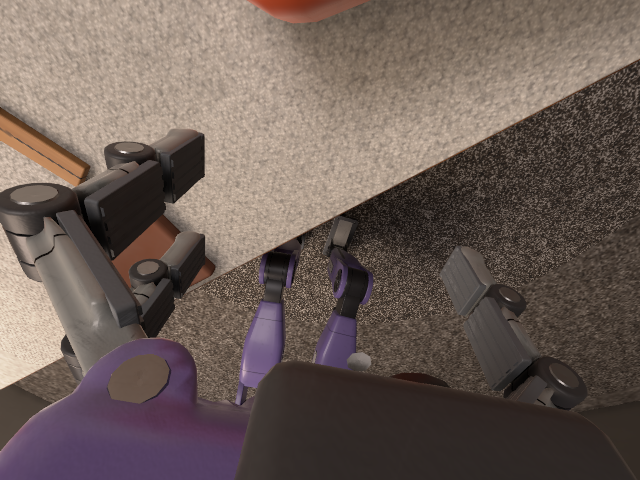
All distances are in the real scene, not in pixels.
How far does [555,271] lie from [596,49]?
1357 millimetres

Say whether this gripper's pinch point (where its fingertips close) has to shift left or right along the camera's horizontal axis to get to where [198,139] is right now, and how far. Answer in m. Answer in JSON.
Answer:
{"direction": "left", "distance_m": 0.056}

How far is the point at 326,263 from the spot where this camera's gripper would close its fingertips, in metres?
1.217

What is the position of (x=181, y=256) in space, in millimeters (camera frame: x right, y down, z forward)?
(-66, 8, 141)

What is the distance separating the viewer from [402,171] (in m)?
0.320

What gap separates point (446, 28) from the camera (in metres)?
0.248

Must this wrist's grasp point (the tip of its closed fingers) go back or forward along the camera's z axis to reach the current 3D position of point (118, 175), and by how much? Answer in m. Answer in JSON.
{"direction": "back", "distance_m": 0.069}

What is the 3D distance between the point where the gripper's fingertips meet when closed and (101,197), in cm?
9.9

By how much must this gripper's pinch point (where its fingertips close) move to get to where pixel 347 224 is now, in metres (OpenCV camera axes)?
(0.107, -0.060, 1.056)

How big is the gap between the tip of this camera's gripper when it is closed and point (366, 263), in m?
1.218

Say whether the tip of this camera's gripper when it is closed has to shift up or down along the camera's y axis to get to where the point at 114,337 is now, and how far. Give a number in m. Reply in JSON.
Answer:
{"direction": "down", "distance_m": 0.021}

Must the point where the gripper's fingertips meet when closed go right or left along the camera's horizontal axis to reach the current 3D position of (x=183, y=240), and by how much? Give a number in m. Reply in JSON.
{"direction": "left", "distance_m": 0.074}

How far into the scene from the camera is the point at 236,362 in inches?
73.14

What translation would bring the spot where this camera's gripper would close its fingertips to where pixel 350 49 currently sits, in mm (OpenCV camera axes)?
(22, -164, 107)

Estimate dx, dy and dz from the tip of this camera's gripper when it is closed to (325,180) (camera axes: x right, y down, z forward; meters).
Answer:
(0.001, -0.063, 0.177)

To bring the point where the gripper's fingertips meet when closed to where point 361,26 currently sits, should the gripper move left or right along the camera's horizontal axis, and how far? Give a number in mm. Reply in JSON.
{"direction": "right", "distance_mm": 30}

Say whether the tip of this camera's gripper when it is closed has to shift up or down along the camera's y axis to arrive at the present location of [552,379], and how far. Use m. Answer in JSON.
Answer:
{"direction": "down", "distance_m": 0.047}

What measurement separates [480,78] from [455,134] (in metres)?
0.050

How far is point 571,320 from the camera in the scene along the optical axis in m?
1.461

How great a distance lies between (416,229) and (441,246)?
14.4 cm
